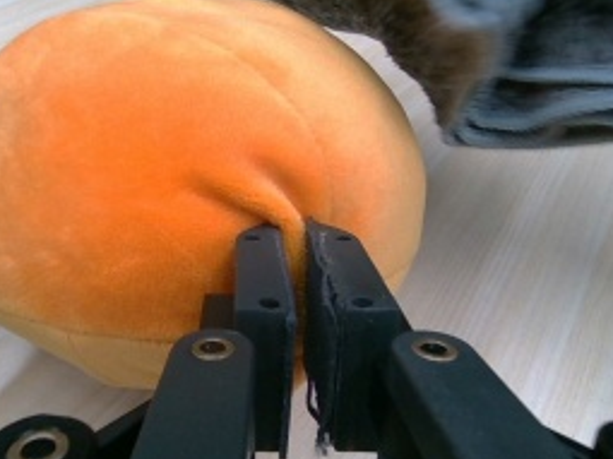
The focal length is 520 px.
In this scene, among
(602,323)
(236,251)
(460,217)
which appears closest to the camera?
(236,251)

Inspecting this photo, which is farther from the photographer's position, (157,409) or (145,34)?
(145,34)

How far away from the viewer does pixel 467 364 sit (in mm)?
69

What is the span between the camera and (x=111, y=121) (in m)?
0.100

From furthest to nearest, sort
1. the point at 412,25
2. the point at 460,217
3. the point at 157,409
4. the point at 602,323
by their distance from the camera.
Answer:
the point at 460,217 → the point at 602,323 → the point at 412,25 → the point at 157,409

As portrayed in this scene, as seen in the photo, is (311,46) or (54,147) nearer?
(54,147)

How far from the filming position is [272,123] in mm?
108

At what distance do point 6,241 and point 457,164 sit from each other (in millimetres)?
229

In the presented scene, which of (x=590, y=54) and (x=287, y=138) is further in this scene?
(x=590, y=54)

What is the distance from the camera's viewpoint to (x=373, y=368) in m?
0.079

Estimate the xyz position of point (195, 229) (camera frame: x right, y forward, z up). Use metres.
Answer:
(-0.022, 0.103, 0.000)

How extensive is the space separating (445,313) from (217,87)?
5.64 inches

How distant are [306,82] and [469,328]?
0.124 metres

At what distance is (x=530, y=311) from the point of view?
0.219 metres

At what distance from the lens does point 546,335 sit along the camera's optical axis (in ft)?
0.697

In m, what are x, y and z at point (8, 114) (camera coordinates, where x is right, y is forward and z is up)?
(-0.061, 0.101, 0.024)

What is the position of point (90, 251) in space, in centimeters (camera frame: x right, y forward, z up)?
(-4.4, 10.2, -0.4)

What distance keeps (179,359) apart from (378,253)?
0.268ft

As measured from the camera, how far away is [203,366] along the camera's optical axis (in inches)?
2.57

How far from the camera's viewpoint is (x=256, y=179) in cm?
10.7

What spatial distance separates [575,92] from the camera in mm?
157

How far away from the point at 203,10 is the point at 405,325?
0.300ft

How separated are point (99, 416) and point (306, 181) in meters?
0.105
